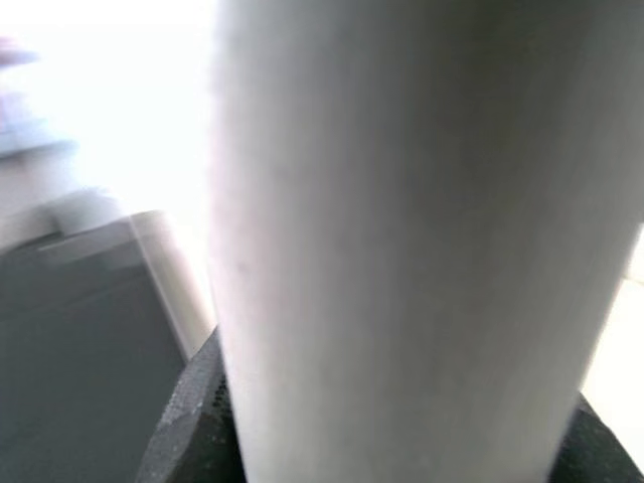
Let me know the depth of the spot at pixel [324, 160]. Reply in plain English.
Depth: 4.5 cm.
What's the camera depth reading for the spot at pixel [409, 387]? Reply in plain English.
Looks like 5.6 cm.
Depth reading at the spot at pixel [185, 454]? Reply in plain English.
Close to 6.0 cm.
what is distance of the spot at pixel [591, 77] to the camera
Reply in plain English.
About 4.3 cm.
Depth to the spot at pixel [222, 332], please. Reply in plain English.
The camera is 6.3 cm from the spot at pixel [222, 332].
camera to the spot at pixel [365, 451] distance pls
Reply in plain English.
Roughly 6.0 cm from the viewpoint.
How far from the camera would you say the spot at pixel [403, 282] is? Reply in plain English.
Somewhere near 4.9 cm.
